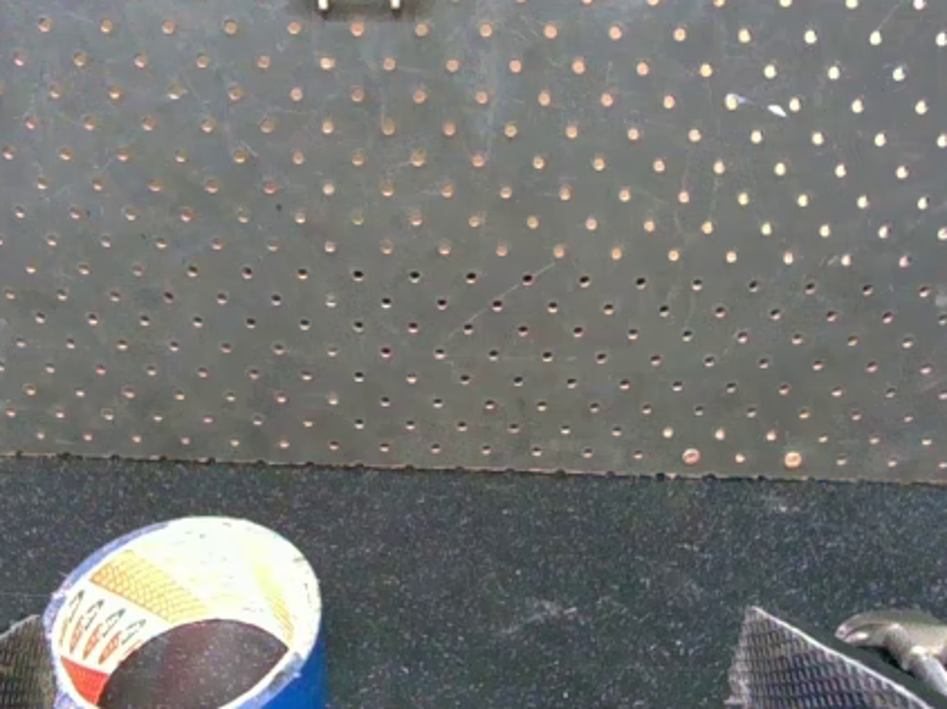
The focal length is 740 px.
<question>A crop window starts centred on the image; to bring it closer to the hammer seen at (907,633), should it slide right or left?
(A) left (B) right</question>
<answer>B</answer>
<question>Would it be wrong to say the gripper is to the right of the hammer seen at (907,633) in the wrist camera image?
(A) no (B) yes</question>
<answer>B</answer>
